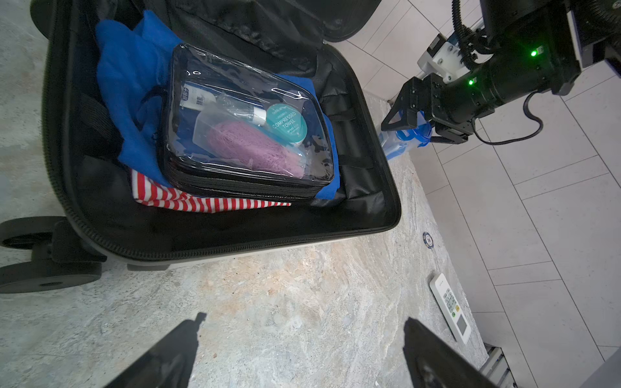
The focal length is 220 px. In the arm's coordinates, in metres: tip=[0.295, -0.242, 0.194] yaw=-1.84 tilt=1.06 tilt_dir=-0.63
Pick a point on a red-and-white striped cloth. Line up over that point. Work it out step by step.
Red-and-white striped cloth: at (202, 201)
Spot straight below the gripper: (206, 330)
Offset right in the image: about -0.037 m
Offset up in the image: about 0.106 m
Image right, in the arm's axes = (cos(yaw), sin(yaw)) = (cos(-1.84), sin(-1.84)) = (-0.266, -0.964)
Image up, in the arm's axes = (-sin(yaw), cos(yaw)) = (0.964, -0.266)
Move = offset right * image right + offset up * image up = -0.037 * (-0.266, -0.964) + 0.106 * (0.964, -0.266) = (0.112, 0.007) m
New position = tip + move = (0.295, -0.242) + (0.112, 0.007) = (0.407, -0.235) m
Distance to move = sqrt(0.112^2 + 0.007^2) = 0.112 m
Lined up before the move (within 0.02 m)? 0.112 >= 0.02, so no
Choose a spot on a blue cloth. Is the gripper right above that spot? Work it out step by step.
Blue cloth: at (125, 83)
Spot straight below the gripper: (206, 330)
Offset right in the image: about -0.119 m
Offset up in the image: about 0.176 m
Image right, in the arm's axes = (cos(yaw), sin(yaw)) = (cos(-1.84), sin(-1.84)) = (-0.266, -0.964)
Image up, in the arm's axes = (-sin(yaw), cos(yaw)) = (0.964, -0.266)
Move = offset right * image right + offset up * image up = -0.119 * (-0.266, -0.964) + 0.176 * (0.964, -0.266) = (0.201, 0.068) m
New position = tip + move = (0.295, -0.242) + (0.201, 0.068) = (0.496, -0.174) m
Distance to move = sqrt(0.201^2 + 0.068^2) = 0.212 m
Lined up (within 0.02 m)? 0.212 >= 0.02, so no
